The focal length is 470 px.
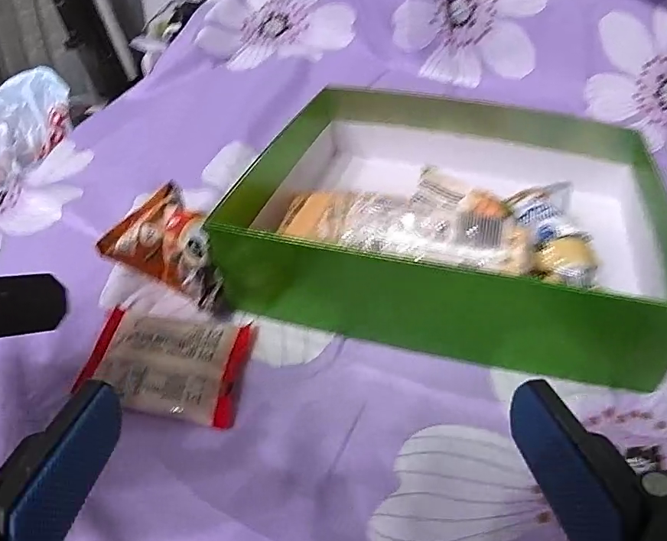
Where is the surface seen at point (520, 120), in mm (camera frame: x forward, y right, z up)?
(341, 150, 119)

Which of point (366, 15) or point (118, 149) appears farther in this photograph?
point (366, 15)

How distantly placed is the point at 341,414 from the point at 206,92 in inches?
18.09

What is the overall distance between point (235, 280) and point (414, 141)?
208 mm

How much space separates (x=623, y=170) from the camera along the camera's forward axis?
332 mm

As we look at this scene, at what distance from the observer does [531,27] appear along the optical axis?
50.8cm

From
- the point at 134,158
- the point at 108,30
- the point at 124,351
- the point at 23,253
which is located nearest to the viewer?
the point at 124,351

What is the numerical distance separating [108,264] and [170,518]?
0.668 ft

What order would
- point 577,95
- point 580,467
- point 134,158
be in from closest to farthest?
1. point 580,467
2. point 134,158
3. point 577,95

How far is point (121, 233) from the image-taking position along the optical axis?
11.56 inches

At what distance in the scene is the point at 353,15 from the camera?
2.037 feet

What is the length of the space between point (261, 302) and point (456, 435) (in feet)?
0.45

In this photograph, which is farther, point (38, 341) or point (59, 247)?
point (59, 247)

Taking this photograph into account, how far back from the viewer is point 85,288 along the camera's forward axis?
305mm

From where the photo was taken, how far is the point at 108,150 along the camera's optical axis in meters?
0.46

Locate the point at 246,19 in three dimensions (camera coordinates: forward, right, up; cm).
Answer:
(66.1, -13.7, 39.8)

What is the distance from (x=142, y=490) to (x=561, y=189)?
12.55 inches

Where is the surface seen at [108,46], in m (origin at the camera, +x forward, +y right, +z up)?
(1.212, -0.693, 0.689)

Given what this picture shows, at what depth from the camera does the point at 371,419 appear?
23.2 centimetres

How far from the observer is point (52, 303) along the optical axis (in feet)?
0.44

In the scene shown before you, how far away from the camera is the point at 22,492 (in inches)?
2.44

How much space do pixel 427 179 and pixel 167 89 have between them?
440 mm

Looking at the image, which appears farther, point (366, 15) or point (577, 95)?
point (366, 15)
